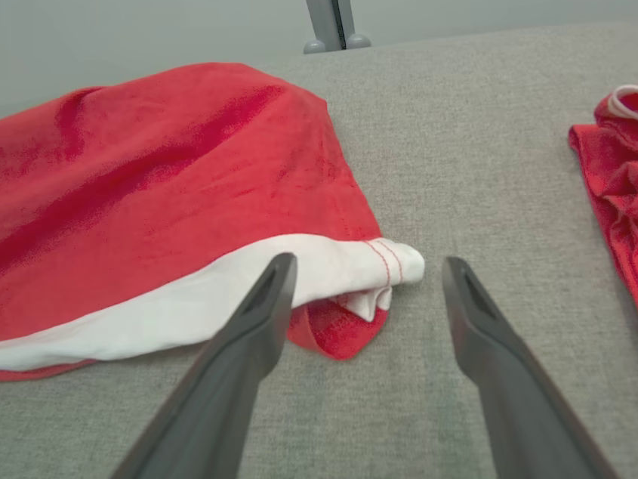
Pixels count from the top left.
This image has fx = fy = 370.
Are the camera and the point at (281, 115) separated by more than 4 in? Yes
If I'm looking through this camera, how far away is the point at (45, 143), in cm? The point at (45, 143) sits about 18.8 cm away.
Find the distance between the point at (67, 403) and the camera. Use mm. It's roughly 173 mm from the lens.
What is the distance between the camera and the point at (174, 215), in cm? Looks like 17.5 cm.
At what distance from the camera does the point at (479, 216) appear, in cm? Maybe 17.6 cm.
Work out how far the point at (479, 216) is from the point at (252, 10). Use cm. Best guess: 55.6 cm.
